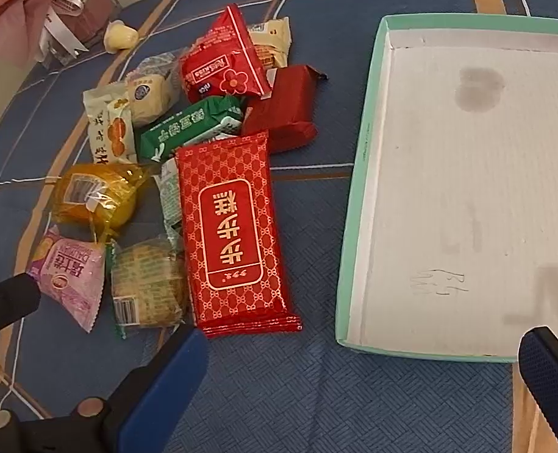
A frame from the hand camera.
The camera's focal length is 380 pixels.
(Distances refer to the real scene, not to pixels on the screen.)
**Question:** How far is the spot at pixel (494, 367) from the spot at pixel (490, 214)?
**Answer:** ~8.1 centimeters

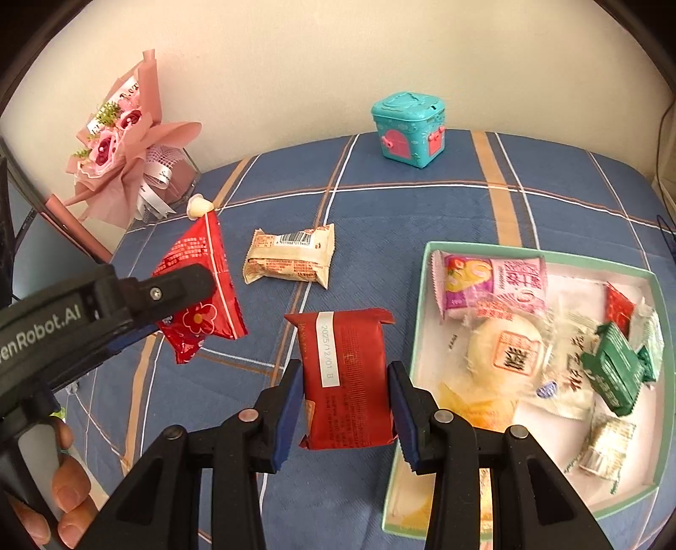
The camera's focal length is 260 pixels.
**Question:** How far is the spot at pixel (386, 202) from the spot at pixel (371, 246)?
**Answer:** ~6.5 centimeters

